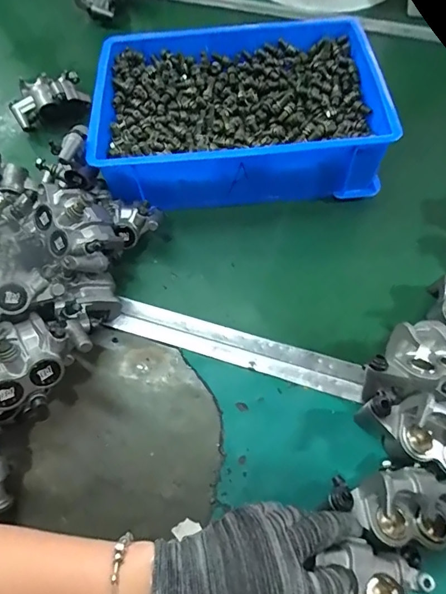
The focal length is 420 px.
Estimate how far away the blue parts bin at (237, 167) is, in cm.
56.1
